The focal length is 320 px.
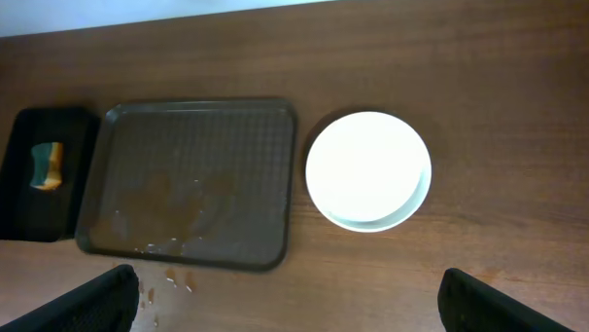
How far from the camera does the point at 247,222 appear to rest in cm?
53.1

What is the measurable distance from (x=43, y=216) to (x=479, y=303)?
0.77 m

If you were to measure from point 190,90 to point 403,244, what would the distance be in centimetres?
48.8

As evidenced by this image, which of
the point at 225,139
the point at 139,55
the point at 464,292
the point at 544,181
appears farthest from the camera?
the point at 139,55

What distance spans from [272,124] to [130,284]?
0.49 m

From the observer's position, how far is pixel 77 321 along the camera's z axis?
2.68 inches

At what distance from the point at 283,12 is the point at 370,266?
50.9 centimetres

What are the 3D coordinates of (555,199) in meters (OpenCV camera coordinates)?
(0.372, 0.047, 0.454)

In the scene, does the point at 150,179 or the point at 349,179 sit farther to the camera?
the point at 150,179

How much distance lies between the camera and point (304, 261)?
0.50 meters

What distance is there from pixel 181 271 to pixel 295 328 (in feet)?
0.70

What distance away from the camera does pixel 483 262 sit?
17.70 inches

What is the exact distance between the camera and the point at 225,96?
610 millimetres

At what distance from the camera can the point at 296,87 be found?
0.58 meters

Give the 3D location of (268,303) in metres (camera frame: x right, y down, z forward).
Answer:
(-0.040, 0.214, 0.490)

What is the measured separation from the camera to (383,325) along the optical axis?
1.481 feet

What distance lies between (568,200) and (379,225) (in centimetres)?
26.4

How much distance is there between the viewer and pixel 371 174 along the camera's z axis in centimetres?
50.8

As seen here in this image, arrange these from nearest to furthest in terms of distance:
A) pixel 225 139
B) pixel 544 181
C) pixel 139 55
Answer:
pixel 544 181 < pixel 225 139 < pixel 139 55

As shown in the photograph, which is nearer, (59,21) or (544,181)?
(544,181)

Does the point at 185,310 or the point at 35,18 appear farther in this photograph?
the point at 35,18

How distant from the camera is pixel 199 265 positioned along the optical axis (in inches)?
20.75

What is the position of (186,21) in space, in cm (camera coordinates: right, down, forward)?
(-23.8, -31.5, 68.3)
